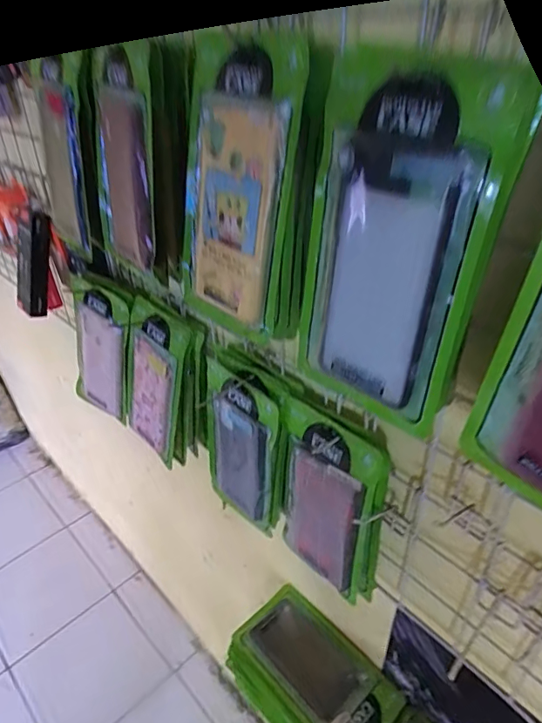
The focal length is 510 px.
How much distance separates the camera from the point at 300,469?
20.09 inches

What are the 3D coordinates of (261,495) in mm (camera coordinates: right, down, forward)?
(-10, 153, 582)

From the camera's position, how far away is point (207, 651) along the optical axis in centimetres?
130.5

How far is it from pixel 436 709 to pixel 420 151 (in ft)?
2.022

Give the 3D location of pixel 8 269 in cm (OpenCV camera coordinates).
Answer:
(-56.8, -19.9, 109.7)

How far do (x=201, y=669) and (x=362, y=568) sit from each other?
3.214 feet

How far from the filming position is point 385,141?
27.7 cm

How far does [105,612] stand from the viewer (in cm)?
136.2

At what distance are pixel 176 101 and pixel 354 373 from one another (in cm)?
28.5

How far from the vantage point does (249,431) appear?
0.537m

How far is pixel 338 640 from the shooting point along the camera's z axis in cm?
68.0

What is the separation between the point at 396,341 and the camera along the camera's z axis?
31.8 centimetres

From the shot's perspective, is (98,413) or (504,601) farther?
(98,413)

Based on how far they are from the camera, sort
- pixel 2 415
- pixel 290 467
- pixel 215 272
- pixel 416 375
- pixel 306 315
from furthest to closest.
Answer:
pixel 2 415 > pixel 290 467 > pixel 215 272 > pixel 306 315 > pixel 416 375

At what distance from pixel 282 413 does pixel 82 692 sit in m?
1.145

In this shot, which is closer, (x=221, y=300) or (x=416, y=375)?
(x=416, y=375)

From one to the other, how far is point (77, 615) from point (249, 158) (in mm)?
1374

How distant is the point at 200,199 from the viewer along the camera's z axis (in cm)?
40.6

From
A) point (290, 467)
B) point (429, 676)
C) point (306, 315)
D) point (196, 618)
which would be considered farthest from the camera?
point (196, 618)

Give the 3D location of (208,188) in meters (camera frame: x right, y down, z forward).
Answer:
(-0.049, -0.135, 0.397)

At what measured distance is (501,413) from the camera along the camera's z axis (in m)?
0.274

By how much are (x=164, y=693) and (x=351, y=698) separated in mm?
800

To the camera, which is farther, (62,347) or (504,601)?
(62,347)
